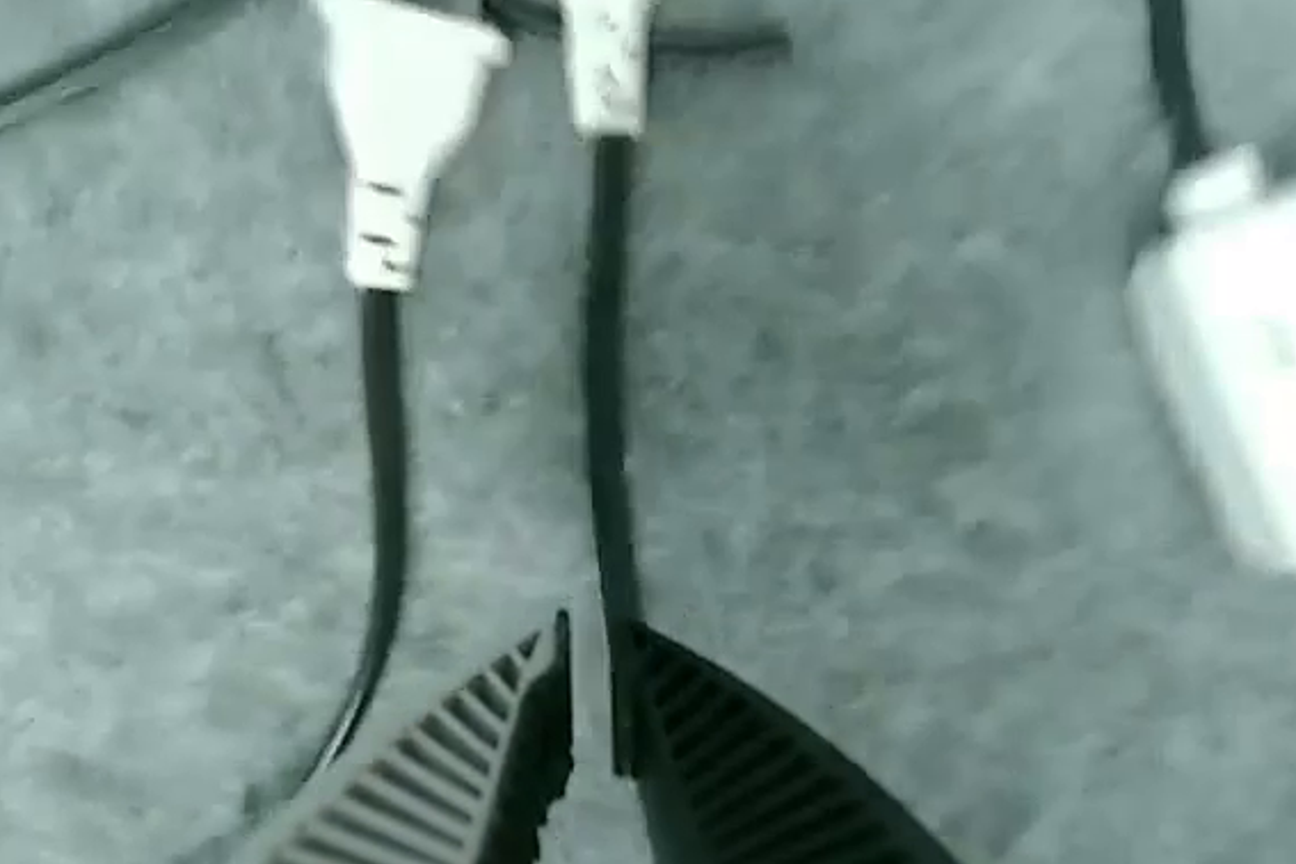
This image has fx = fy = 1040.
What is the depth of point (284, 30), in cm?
12.6
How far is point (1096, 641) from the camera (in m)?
0.137
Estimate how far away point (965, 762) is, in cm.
14.0
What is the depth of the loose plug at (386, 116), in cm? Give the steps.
True size ≈ 3.2 cm
Endpoints: (346, 273), (415, 6)
Size in the image = √((415 - 346)² + (273 - 6)²) = 276 px
Depth = focal length × true size / size in the image = 1040 × 3.2 / 276 = 12.1 cm
